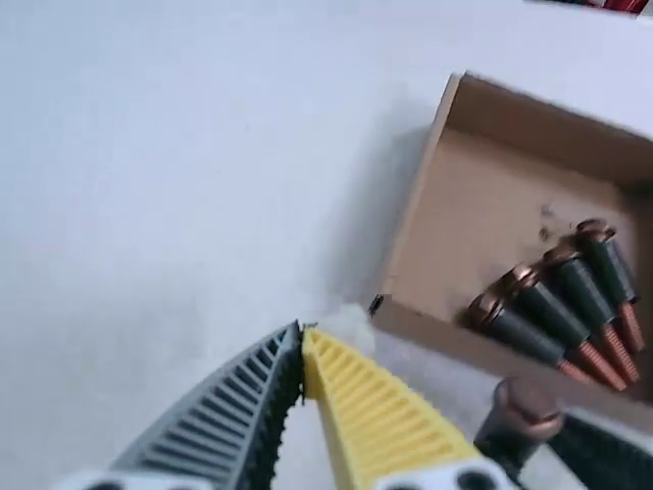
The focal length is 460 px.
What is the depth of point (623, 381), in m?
0.230
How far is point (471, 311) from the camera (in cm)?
23.4
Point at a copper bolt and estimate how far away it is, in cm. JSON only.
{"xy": [586, 351], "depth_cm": 22.9}
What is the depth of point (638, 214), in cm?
29.6
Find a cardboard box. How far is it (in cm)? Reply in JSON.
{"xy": [517, 167], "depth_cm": 30.3}
